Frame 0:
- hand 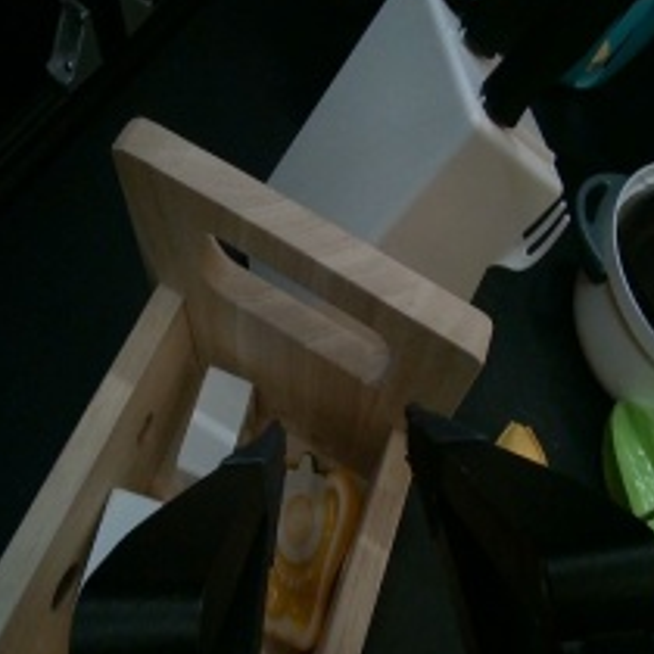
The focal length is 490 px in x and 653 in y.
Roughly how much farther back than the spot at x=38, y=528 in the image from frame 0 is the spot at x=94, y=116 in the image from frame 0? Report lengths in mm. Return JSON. {"estimate_mm": 161}
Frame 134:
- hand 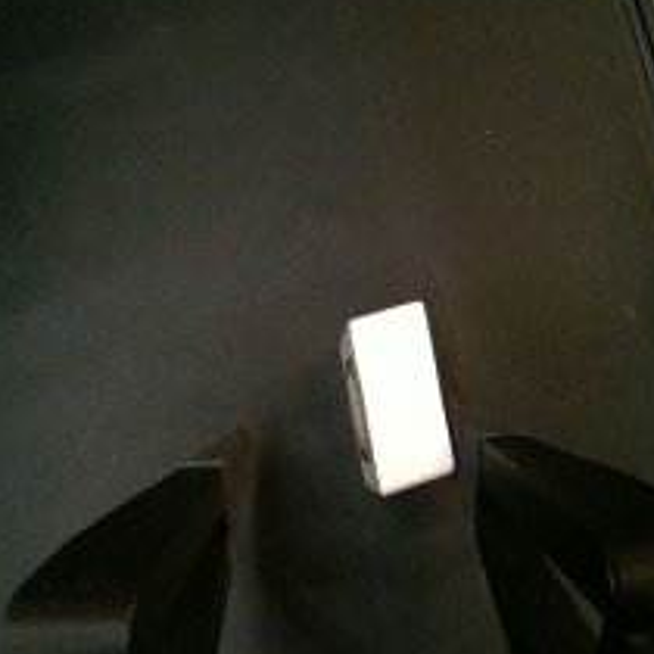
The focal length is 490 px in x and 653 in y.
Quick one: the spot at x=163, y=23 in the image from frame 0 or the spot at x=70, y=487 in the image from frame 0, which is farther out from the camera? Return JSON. {"estimate": "spot at x=163, y=23 in the image from frame 0"}
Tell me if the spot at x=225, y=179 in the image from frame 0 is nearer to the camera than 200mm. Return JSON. {"estimate": true}
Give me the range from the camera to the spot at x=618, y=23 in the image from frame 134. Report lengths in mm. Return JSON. {"estimate_mm": 193}
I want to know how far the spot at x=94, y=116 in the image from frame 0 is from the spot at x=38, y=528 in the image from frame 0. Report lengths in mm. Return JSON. {"estimate_mm": 235}
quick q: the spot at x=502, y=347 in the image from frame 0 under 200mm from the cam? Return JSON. {"estimate": false}
